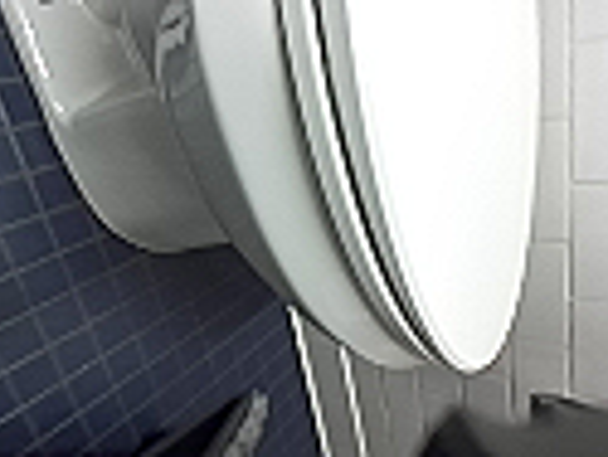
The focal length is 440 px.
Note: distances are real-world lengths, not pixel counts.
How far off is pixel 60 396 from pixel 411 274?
1.614ft

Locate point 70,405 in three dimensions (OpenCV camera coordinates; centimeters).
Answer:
(-29.2, 22.3, 54.1)

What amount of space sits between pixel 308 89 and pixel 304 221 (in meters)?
0.08

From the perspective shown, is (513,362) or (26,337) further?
(513,362)

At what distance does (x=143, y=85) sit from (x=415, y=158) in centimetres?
33.0

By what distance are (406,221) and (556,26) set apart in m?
0.38

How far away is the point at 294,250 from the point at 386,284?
0.198 ft

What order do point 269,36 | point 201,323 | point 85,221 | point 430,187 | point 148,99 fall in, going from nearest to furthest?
1. point 269,36
2. point 430,187
3. point 148,99
4. point 85,221
5. point 201,323

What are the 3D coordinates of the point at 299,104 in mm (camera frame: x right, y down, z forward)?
(-2, -64, 226)

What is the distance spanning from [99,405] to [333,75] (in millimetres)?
552

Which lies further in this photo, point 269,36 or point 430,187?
point 430,187

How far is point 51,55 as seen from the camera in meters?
0.49

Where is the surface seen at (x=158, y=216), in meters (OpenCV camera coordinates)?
(-0.171, -0.014, 0.516)

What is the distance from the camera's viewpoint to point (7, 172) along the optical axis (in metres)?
0.49

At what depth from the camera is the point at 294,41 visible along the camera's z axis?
211 millimetres

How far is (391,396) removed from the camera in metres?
0.79

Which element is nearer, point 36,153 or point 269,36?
point 269,36

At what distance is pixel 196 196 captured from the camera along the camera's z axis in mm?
464

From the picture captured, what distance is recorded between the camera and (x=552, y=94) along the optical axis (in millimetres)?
493

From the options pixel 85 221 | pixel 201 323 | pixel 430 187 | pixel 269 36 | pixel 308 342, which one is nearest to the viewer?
pixel 269 36

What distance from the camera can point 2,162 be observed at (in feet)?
1.59

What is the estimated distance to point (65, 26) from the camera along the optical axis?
1.656 feet

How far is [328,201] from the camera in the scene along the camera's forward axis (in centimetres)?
23.8
